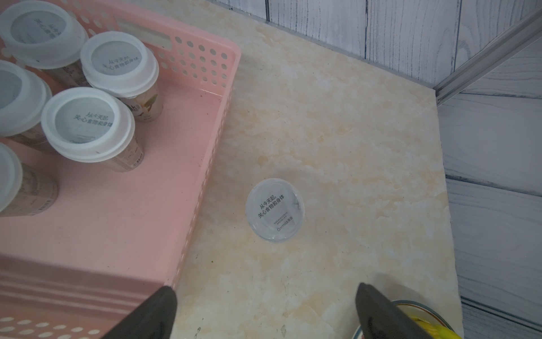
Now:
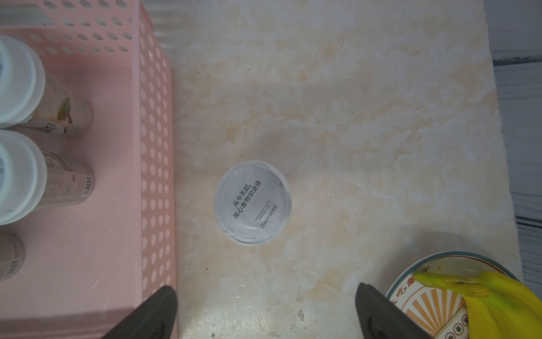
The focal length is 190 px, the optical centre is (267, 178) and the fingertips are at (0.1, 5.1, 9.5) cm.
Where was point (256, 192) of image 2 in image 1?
[279, 203]
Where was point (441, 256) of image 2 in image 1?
[405, 303]
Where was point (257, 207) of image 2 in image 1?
[277, 214]
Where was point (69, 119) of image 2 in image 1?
[149, 108]
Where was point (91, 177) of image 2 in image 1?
[142, 154]
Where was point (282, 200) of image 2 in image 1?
[296, 215]
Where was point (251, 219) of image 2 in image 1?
[271, 221]
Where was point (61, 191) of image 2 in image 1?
[126, 154]
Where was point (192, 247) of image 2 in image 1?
[205, 238]
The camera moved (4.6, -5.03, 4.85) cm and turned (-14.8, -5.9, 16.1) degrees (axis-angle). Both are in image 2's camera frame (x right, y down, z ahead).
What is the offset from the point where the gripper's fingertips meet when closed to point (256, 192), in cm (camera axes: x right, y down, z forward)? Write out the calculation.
In image 1: (279, 203)
Lens distortion: small
With the camera's turn undone = (279, 203) rotated by (14.8, 5.9, -16.1) degrees = (298, 147)
Disparity in y = 147 − 192 = -45 px
Pixels from centre = 147 − 178 = -31 px
Depth = (focal length × move down − pixels from centre × move ahead) / disparity = (190 × (-5.03) − (-31) × 4.85) / (-45) = (-955.7 − (-150.35)) / (-45) = -805.35 / (-45) = 17.9 cm
Right of the camera = (x − centre x) × depth / focal length = (256 − 267) × 17.9 / 190 = -1.0 cm
Down from the camera = (y − centre y) × depth / focal length = (192 − 178) × 17.9 / 190 = 1.3 cm
From the fingertips = (right, down, depth) − fingertips = (-1.0, 1.3, 17.9) − (0.1, 5.1, 9.5) = (-1.1, -3.8, 8.4) cm
Between the fingers? no
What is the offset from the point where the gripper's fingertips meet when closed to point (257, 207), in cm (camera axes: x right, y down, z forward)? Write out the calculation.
In image 1: (277, 214)
Lens distortion: small
With the camera's turn undone = (277, 214) rotated by (14.8, 5.9, -16.1) degrees = (299, 158)
Disparity in y = 158 − 207 = -49 px
Pixels from centre = 158 − 178 = -20 px
Depth = (focal length × move down − pixels from centre × move ahead) / disparity = (190 × (-5.03) − (-20) × 4.85) / (-49) = (-955.7 − (-97)) / (-49) = -858.7 / (-49) = 17.5 cm
Right of the camera ≈ -1.0 cm
Down from the camera ≈ 2.5 cm
From the fingertips = (right, down, depth) − fingertips = (-1.0, 2.5, 17.5) − (0.1, 5.1, 9.5) = (-1.1, -2.6, 8.0) cm
Between the fingers? no
